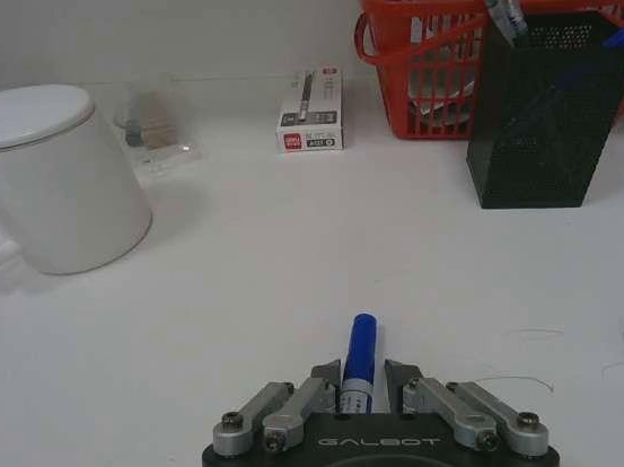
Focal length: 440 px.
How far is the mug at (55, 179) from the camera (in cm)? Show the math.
Actual size ≈ 12.3 cm
Edge pixels: (9, 89), (100, 266)
Apparent size = √((100 − 9)² + (266 − 89)²) = 199 px
Distance from the camera = focal length × actual size ÷ apparent size = 440 × 12.3 ÷ 199 = 27.2 cm
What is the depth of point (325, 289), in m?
0.27
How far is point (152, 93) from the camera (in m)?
0.49
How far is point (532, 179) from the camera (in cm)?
30.0
